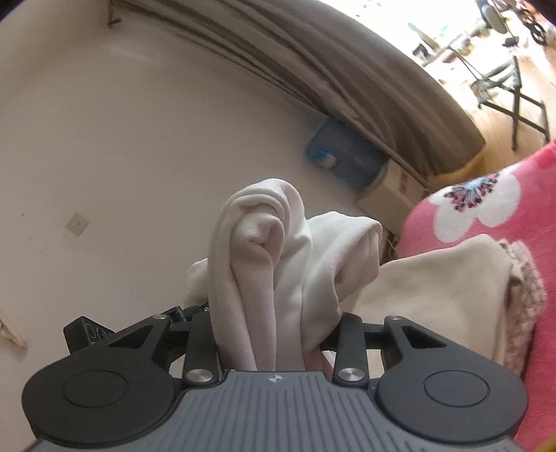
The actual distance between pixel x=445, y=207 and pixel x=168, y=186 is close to 1.036 m.
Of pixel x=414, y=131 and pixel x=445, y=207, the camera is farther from pixel x=414, y=131.
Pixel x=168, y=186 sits 1.047 m from the camera.
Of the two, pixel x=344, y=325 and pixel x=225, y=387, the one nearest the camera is pixel x=225, y=387.
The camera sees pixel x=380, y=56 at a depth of 0.868 m.
